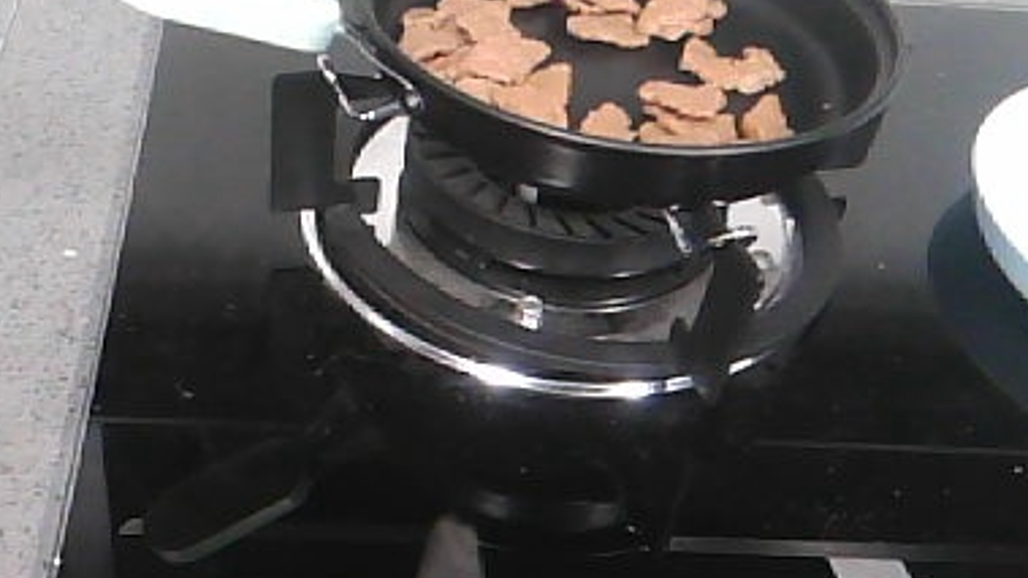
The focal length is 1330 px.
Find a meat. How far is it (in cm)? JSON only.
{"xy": [752, 74], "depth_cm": 41.6}
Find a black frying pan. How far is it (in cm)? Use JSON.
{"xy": [798, 1], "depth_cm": 43.3}
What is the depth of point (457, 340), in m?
0.397
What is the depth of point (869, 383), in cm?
41.3
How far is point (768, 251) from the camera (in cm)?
44.6
